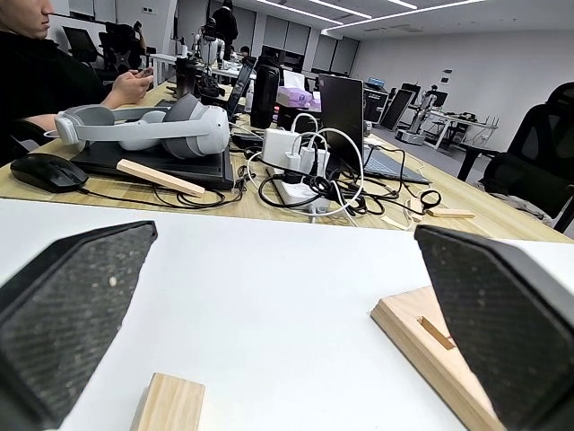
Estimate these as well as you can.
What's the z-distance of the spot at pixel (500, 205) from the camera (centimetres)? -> About 78.7cm
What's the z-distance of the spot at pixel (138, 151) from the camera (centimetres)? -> About 51.3cm
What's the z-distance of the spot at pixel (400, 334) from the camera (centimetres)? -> About 26.0cm
